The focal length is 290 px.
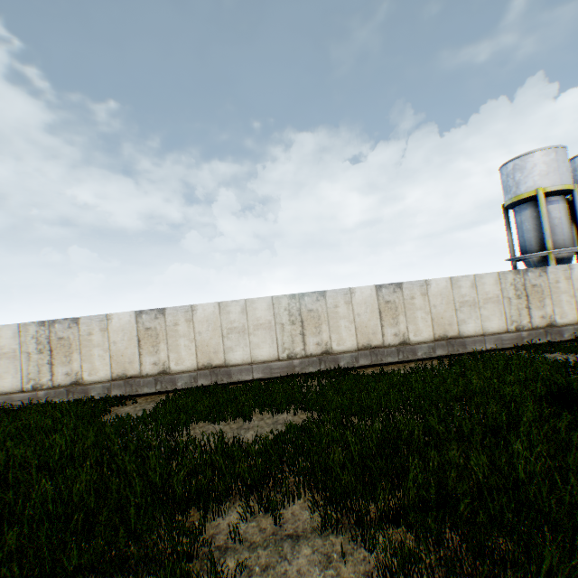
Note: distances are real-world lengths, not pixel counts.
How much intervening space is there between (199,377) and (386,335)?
28.6 feet

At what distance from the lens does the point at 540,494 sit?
390 centimetres

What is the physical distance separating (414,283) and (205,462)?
458 inches

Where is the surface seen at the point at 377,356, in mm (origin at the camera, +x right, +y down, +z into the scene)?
(4115, 3112, 13367)

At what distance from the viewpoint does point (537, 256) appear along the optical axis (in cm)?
2123

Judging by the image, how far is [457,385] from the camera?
8.44 meters

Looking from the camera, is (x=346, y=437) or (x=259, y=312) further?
(x=259, y=312)

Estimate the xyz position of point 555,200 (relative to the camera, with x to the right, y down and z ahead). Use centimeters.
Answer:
(1955, -645, 2117)

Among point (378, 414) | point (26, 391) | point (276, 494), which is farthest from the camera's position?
point (26, 391)

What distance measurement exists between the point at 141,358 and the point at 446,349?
45.8 feet

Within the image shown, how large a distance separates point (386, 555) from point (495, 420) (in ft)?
13.5

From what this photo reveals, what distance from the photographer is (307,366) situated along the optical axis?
1314 cm

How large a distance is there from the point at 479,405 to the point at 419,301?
7011 millimetres

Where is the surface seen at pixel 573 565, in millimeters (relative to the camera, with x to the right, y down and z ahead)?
(2946, 2862, 2988)

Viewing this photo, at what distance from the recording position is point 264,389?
420 inches

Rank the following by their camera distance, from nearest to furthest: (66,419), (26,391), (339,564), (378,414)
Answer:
(339,564) < (378,414) < (66,419) < (26,391)

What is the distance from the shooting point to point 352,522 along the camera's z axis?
13.8 feet

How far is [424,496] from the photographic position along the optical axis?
436 cm

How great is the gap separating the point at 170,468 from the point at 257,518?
1.89 meters

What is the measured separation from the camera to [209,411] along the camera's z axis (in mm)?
9352

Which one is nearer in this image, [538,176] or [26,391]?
[26,391]

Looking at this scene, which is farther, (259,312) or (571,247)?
(571,247)

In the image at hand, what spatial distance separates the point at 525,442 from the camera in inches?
198
